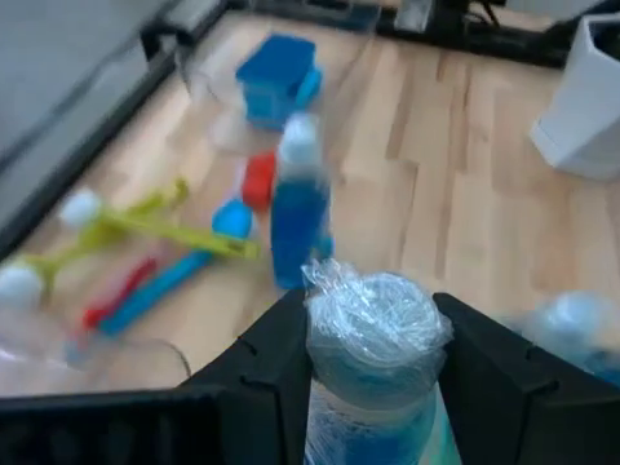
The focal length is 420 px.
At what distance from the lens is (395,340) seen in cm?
8.8

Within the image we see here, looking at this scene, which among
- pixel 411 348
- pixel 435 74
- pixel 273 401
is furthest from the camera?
pixel 435 74

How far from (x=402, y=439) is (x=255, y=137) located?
470mm

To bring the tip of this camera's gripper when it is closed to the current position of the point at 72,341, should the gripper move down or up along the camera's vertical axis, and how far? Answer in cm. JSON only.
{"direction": "down", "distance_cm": 8.0}

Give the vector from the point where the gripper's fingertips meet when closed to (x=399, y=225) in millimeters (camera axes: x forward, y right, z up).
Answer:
(345, 81, 28)

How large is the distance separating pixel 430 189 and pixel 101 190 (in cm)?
36.9

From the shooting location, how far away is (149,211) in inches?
17.64

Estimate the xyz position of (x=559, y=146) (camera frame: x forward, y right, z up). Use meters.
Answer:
(0.488, 0.305, 0.105)

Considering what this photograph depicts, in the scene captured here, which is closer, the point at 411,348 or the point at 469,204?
the point at 411,348

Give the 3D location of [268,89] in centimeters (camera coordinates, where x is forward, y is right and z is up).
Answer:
(51.0, -5.0, 17.2)

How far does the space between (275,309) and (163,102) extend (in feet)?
1.82

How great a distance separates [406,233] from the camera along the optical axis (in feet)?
1.47

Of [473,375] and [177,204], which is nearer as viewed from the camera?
[473,375]

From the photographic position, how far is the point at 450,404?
8.7cm

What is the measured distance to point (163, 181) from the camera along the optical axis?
479 millimetres

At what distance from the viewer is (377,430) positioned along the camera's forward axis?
0.336 feet

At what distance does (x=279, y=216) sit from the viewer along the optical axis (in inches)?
13.13

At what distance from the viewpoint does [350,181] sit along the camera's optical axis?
49.3 cm

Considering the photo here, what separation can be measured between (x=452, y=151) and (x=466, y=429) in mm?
496

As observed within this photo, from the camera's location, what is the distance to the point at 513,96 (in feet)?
1.99

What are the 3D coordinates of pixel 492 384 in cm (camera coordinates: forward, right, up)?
(6.9, 3.1, -2.6)

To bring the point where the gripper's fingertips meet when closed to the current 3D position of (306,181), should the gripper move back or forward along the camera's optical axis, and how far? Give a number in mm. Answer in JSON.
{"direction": "forward", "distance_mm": 208}

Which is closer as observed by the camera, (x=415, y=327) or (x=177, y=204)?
(x=415, y=327)

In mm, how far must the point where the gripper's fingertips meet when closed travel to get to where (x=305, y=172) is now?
214

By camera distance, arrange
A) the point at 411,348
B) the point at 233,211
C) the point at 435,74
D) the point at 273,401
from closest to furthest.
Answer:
1. the point at 273,401
2. the point at 411,348
3. the point at 233,211
4. the point at 435,74

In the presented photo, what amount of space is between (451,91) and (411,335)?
608mm

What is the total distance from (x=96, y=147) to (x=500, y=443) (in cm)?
54.1
